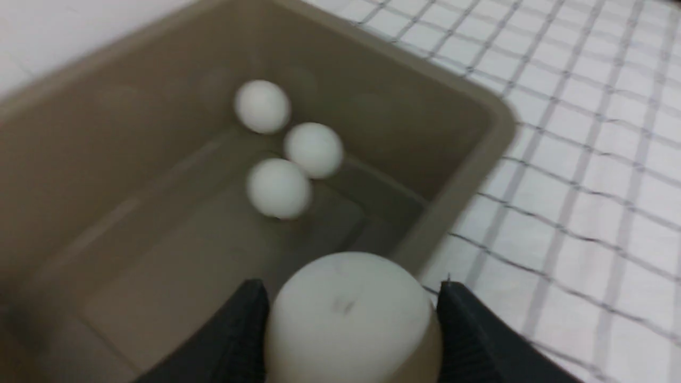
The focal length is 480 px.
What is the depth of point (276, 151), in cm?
37.9
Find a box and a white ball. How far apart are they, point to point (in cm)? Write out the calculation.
Box: pixel (135, 235), depth ≈ 32.2 cm
White ball: pixel (313, 145), depth ≈ 33.5 cm
Difference in the image plane ≈ 13.3 cm
Depth difference = 33.5 - 32.2 = 1.3 cm
Straight-line distance = √(difference in the image plane² + depth difference²) = √(13.3² + 1.3²) = 13.4 cm
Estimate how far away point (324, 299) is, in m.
0.100
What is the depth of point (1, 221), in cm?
27.1
